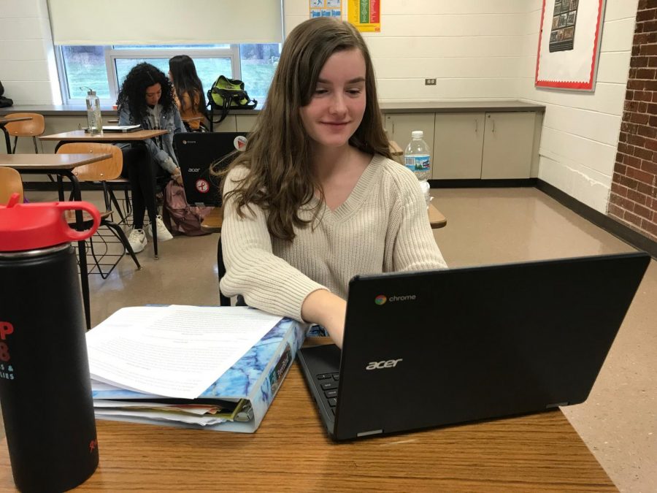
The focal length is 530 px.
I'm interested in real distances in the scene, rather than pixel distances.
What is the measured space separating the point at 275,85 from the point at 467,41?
471 cm

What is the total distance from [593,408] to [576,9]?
3569mm

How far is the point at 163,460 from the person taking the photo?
0.56 m

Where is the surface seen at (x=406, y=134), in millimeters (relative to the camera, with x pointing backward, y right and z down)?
(-5055, 737, -1065)

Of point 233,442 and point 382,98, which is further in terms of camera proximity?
point 382,98

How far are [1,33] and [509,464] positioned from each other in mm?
6089

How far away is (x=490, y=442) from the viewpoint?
585 millimetres

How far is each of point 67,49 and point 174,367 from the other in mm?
5727

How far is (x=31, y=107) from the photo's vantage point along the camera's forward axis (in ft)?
17.2

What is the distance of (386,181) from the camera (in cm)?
117

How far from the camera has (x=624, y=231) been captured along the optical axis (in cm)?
361

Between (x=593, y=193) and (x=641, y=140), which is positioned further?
(x=593, y=193)

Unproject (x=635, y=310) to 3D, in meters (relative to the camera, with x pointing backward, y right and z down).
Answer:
(-2.51, 1.45, 0.30)

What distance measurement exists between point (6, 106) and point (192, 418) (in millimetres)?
5720

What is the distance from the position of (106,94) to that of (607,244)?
4.83 meters

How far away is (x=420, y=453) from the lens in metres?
0.56

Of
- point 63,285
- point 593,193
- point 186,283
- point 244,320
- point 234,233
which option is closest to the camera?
point 63,285

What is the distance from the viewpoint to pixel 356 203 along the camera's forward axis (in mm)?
1148

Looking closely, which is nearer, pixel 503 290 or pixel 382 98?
pixel 503 290

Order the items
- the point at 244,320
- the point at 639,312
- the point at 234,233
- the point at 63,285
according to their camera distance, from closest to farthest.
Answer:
1. the point at 63,285
2. the point at 244,320
3. the point at 234,233
4. the point at 639,312

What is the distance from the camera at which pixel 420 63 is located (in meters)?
5.31

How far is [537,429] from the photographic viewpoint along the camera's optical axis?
2.00 ft

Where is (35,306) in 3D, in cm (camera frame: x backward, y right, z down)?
(-42, -23, 5)
